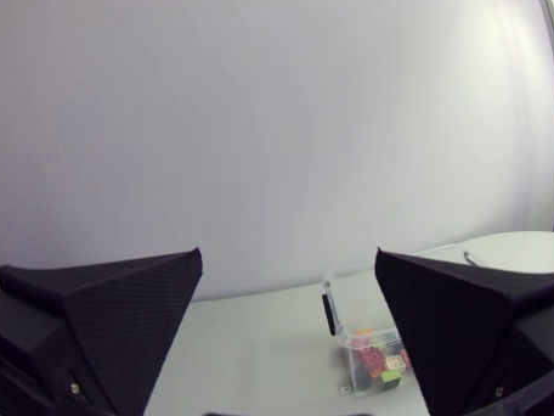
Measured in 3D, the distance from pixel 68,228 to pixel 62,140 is 25.3 cm.
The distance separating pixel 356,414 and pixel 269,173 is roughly 55.5 cm.
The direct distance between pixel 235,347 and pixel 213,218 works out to 32.0 cm.
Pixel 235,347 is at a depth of 54.1 cm.
